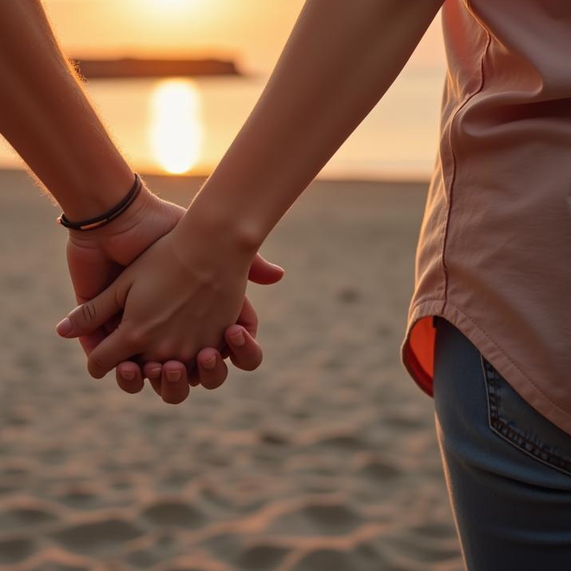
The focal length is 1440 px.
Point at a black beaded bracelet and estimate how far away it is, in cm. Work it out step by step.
Pixel: (108, 213)
Edges: (70, 230), (143, 186)
Size in pixels = √((143 - 70)² + (230 - 186)²) = 85 px
Actual size ≈ 6.3 cm
Distance = focal length × actual size / size in pixels = 1440 × 6.3 / 85 = 106.7 cm
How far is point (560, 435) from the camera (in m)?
0.819
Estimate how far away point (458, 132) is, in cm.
86.3
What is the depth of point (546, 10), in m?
0.835
